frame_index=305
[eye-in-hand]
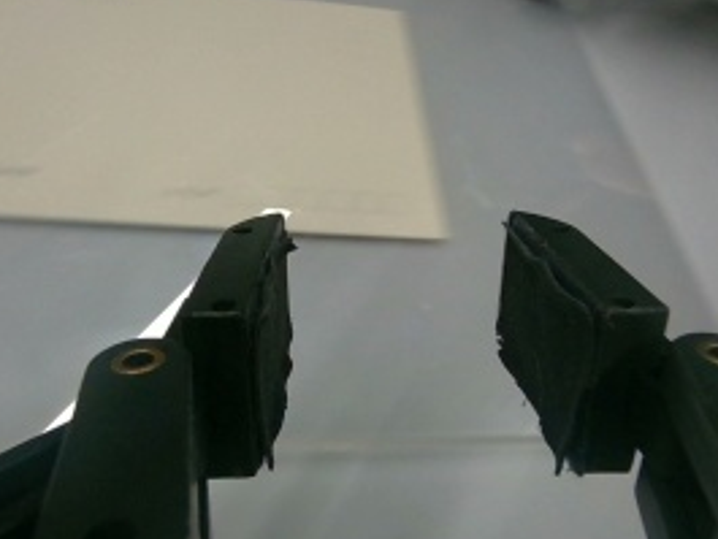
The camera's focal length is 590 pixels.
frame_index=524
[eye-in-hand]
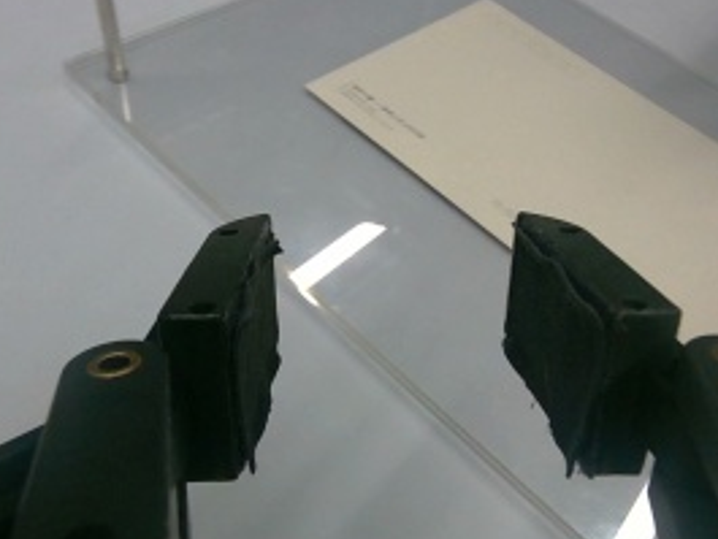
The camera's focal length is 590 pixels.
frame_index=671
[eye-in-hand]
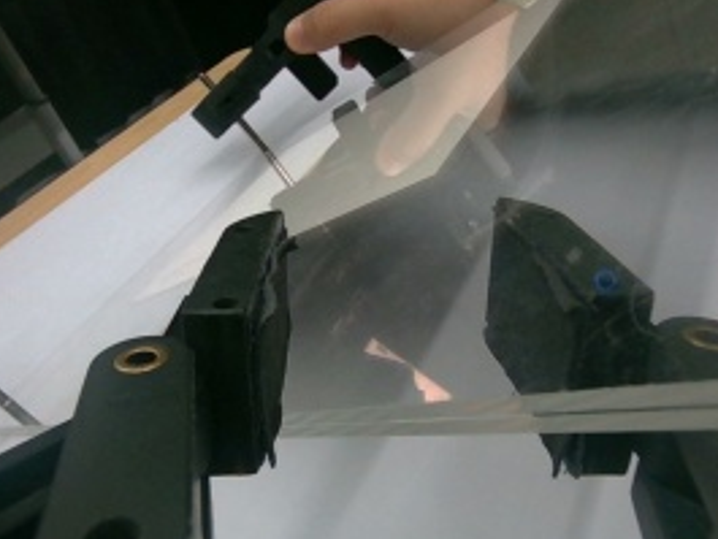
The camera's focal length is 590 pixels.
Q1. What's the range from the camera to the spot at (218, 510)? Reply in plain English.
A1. Seen from the camera, the spot at (218, 510) lies at a depth of 201 mm.

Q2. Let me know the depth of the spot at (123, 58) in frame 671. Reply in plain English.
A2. The distance from the camera to the spot at (123, 58) in frame 671 is 2062 mm.

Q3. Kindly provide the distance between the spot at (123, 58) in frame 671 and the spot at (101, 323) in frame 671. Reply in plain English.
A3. distance from the spot at (123, 58) in frame 671 to the spot at (101, 323) in frame 671 is roughly 2039 mm

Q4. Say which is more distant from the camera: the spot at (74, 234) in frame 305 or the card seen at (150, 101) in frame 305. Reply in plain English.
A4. Of the pair the spot at (74, 234) in frame 305 and the card seen at (150, 101) in frame 305, the one farther out is the card seen at (150, 101) in frame 305.

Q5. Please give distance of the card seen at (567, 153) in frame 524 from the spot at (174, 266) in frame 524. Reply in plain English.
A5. The distance of the card seen at (567, 153) in frame 524 from the spot at (174, 266) in frame 524 is about 169 mm.

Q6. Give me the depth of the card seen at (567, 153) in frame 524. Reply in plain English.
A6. The estimated depth of the card seen at (567, 153) in frame 524 from the camera is 252 mm.

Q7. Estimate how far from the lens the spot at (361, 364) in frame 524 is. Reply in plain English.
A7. The spot at (361, 364) in frame 524 has a depth from the camera of 177 mm.

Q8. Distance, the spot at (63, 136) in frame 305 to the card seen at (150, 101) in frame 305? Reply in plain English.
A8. Going straight from the spot at (63, 136) in frame 305 to the card seen at (150, 101) in frame 305 covers 33 mm.

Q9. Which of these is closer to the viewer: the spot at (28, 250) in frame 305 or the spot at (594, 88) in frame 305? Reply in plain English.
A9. Measured from the camera, the closer of the spot at (28, 250) in frame 305 and the spot at (594, 88) in frame 305 is the spot at (28, 250) in frame 305.

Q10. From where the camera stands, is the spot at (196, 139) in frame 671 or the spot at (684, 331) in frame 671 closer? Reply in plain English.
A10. Comparing how far the spot at (196, 139) in frame 671 and the spot at (684, 331) in frame 671 are from the camera, the nearer is the spot at (684, 331) in frame 671.

